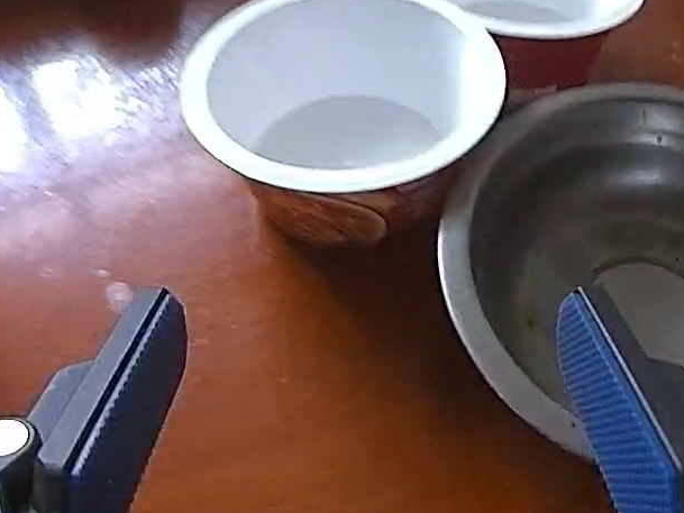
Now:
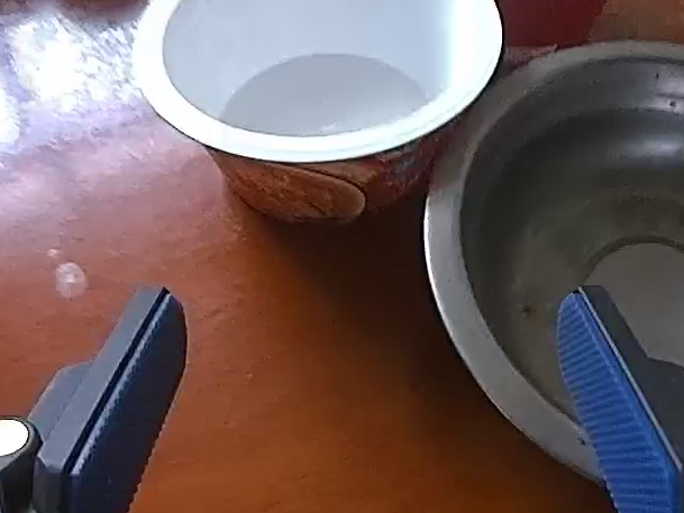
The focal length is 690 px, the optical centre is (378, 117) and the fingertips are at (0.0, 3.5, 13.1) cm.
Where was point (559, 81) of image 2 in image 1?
[559, 119]
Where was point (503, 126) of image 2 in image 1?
[508, 159]
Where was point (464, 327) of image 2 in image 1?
[474, 334]
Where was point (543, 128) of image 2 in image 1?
[543, 161]
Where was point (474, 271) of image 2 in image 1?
[482, 287]
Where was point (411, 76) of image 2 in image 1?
[426, 116]
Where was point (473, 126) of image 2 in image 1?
[481, 159]
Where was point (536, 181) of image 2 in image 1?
[537, 208]
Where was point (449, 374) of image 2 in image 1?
[460, 378]
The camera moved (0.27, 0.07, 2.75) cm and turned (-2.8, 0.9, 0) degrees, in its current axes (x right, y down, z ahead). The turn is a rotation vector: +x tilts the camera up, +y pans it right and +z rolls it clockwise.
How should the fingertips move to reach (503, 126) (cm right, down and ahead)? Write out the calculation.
Match in image 1: (508, 159)
Lens distortion: small
Corrected for the turn = (508, 159) rotated by (2.8, -0.9, 0) degrees = (497, 125)
Shift in x = 497 - 503 = -6 px, too small to triangulate
Depth ≈ 18.8 cm
Right of the camera = (x - centre x) * depth / focal length = (503 - 378) * 18.8 / 690 = 3.4 cm
Down from the camera = (y - centre y) * depth / focal length = (126 - 117) * 18.8 / 690 = 0.2 cm
From the fingertips = (right, down, depth) - fingertips = (3.4, 0.2, 18.8) - (0.0, 3.5, 13.1) = (3.4, -3.3, 5.7) cm
Between the fingers? no
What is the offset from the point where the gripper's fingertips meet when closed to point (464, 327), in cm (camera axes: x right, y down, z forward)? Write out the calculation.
Match in image 1: (474, 334)
Lens distortion: small
Corrected for the turn = (474, 334) rotated by (2.8, -0.9, 0) degrees = (462, 297)
Shift in y = 297 - 327 = -30 px
Pixels from centre = 297 - 117 = 180 px
Depth = (focal length * move down - pixels from centre * move ahead) / shift = (690 * 0.07 - 180 * 2.75) / (-30) = (48.3 - 495) / (-30) = -446.7 / (-30) = 14.9 cm
Right of the camera ≈ 1.9 cm
Down from the camera ≈ 4.7 cm
From the fingertips = (right, down, depth) - fingertips = (1.9, 4.7, 14.9) - (0.0, 3.5, 13.1) = (1.9, 1.2, 1.8) cm
Between the fingers? maybe
